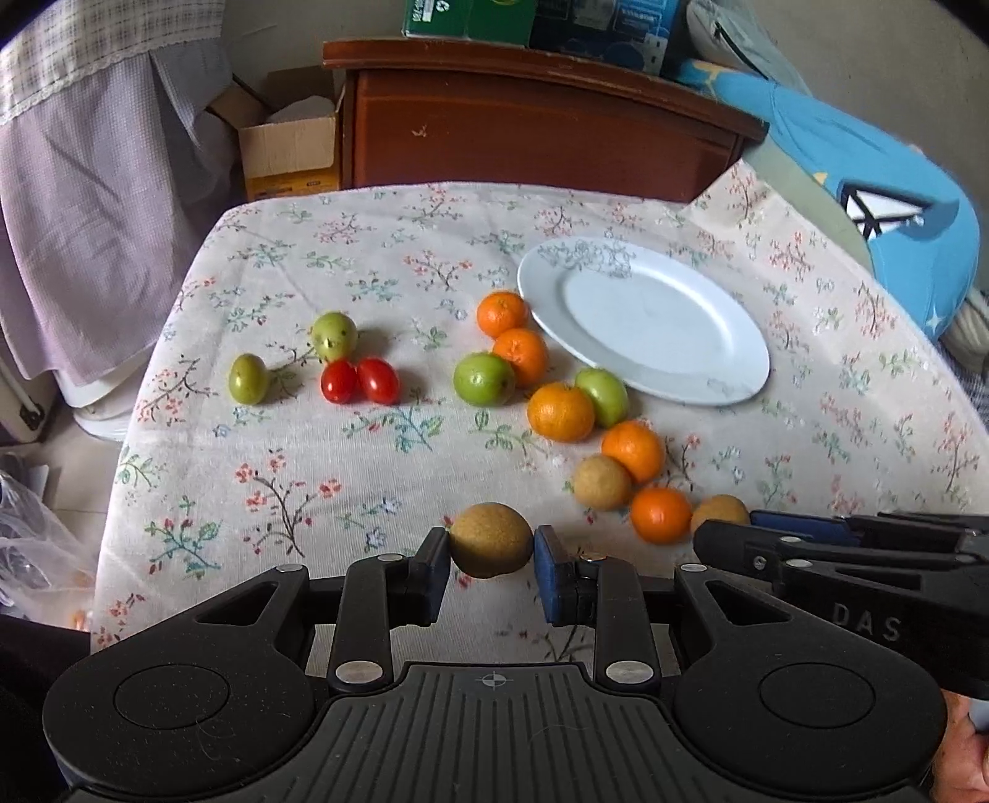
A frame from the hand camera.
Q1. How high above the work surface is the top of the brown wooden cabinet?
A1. It reaches 15.9 centimeters.

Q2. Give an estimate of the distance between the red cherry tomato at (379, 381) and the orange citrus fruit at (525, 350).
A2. About 8.2 centimeters.

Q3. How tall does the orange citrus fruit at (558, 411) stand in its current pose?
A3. I'd say 2.5 centimeters.

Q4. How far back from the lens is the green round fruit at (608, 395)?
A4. I'd say 24.5 centimeters.

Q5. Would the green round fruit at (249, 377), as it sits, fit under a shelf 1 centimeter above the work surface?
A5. No.

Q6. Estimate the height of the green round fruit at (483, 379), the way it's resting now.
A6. Its top is 2.5 centimeters up.

